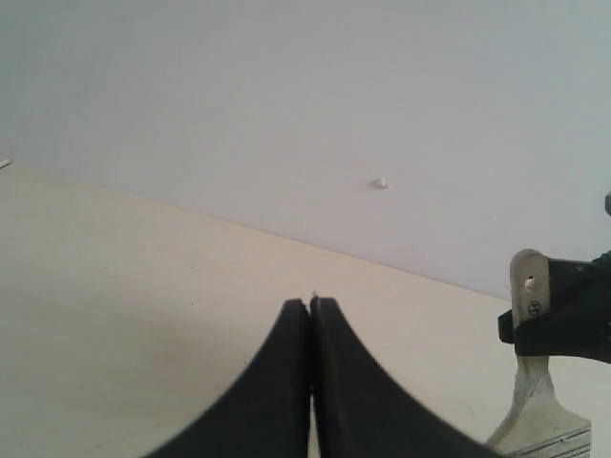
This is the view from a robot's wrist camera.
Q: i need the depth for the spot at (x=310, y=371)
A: The camera sees the spot at (x=310, y=371) at a depth of 98 millimeters.
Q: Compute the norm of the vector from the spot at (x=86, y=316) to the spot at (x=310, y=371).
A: The spot at (x=310, y=371) lies at a distance from the spot at (x=86, y=316) of about 396 millimeters.
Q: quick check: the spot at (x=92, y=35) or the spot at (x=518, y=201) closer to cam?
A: Comparing the spot at (x=92, y=35) with the spot at (x=518, y=201), the nearer to the camera is the spot at (x=92, y=35).
